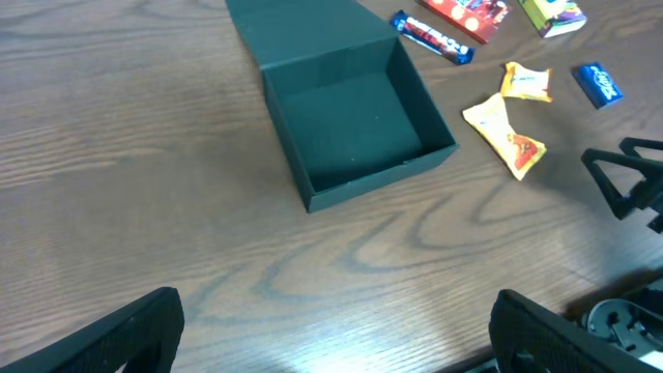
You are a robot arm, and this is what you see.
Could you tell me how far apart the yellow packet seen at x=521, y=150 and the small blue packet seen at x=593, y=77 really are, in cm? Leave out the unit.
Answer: 21.2
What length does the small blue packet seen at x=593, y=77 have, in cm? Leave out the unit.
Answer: 7.8
